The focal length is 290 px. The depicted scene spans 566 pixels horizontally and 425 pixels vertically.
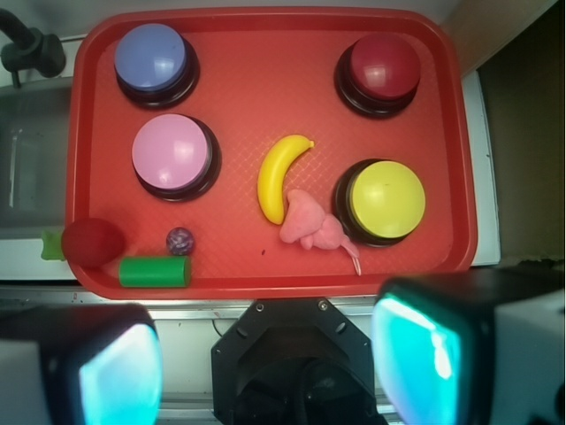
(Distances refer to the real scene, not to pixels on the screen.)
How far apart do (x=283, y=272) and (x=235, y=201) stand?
85mm

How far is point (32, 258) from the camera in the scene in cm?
28.3

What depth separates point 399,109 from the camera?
29.5cm

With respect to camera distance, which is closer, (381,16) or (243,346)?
(243,346)

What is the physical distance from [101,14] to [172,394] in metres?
0.402

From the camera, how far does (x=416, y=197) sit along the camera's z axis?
26.2 cm

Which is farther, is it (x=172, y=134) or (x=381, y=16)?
(x=381, y=16)

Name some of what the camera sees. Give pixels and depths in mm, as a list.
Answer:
- pink plush toy [309,225]: 257 mm
- yellow button [387,199]: 257 mm
- red tray [265,52]: 307 mm

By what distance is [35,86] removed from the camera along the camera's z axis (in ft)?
0.972

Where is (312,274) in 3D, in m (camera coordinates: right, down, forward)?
(0.044, 0.057, 0.290)

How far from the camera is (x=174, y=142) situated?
0.855 feet

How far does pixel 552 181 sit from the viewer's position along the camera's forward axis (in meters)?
0.243

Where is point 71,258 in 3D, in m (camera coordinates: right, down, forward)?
(-0.175, 0.037, 0.250)

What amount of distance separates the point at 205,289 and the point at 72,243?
0.404 feet

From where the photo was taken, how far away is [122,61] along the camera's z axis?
27.0cm

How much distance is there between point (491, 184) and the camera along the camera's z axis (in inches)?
12.20

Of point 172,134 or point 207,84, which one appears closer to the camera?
point 172,134

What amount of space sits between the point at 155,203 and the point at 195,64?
0.148 m
